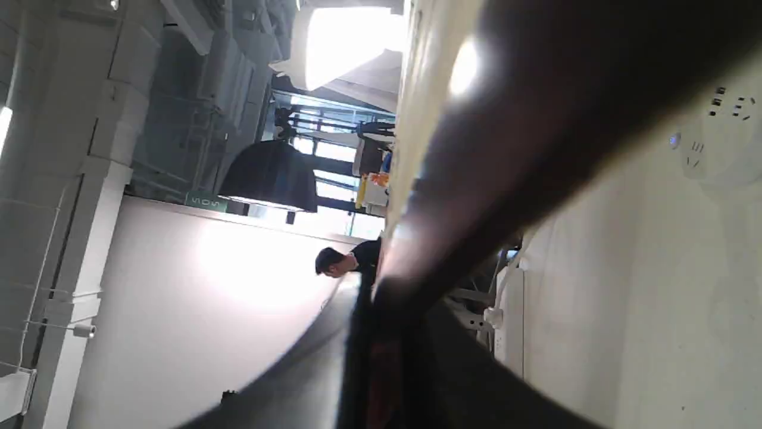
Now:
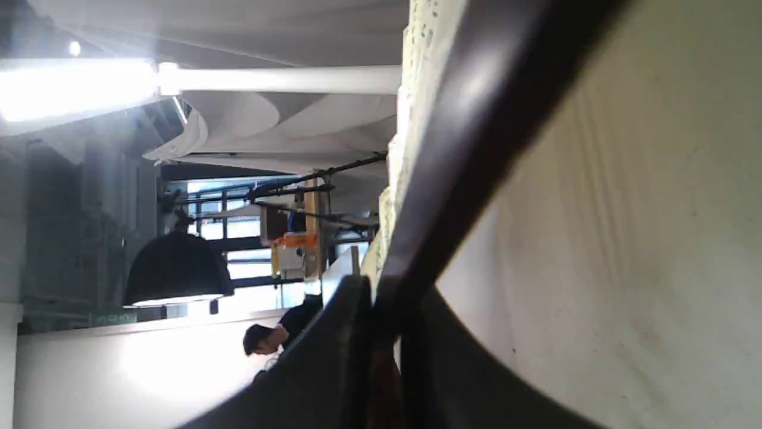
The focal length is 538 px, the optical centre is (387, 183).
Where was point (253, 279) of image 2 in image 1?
[335, 201]
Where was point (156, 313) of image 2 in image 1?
[240, 208]
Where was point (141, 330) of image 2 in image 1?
[226, 220]
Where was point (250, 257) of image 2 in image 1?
[337, 182]
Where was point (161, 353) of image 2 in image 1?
[239, 246]
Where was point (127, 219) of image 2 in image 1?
[233, 115]
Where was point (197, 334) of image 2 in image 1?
[274, 239]
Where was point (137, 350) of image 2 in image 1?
[220, 237]
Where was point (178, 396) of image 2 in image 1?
[246, 289]
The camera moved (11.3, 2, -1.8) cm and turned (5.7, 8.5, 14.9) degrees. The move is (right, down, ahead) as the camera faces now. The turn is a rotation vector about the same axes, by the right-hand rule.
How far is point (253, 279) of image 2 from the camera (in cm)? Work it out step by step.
Match in image 1: (335, 201)
Lens distortion: small
Corrected for the turn = (335, 201) rotated by (-5.7, -8.5, -14.9) degrees = (266, 279)
Shift in x = 266 − 253 = 13 px
Pixels from centre = 266 − 387 = -121 px
Depth = (focal length × move right − pixels from centre × move ahead) ÷ shift = (538 × 11.3 − (-121) × (-1.8)) ÷ 13 = (6079.4 − 217.8) ÷ 13 = 5861.6 ÷ 13 = 450.9 cm
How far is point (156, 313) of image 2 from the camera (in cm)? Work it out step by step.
Match in image 1: (240, 208)
Lens distortion: small
Corrected for the turn = (240, 208) rotated by (-5.7, -8.5, -14.9) degrees = (168, 315)
Shift in x = 168 − 156 = 12 px
Pixels from centre = 168 − 387 = -219 px
Depth = (focal length × move right − pixels from centre × move ahead) ÷ shift = (538 × 11.3 − (-219) × (-1.8)) ÷ 12 = (6079.4 − 394.2) ÷ 12 = 5685.2 ÷ 12 = 473.8 cm
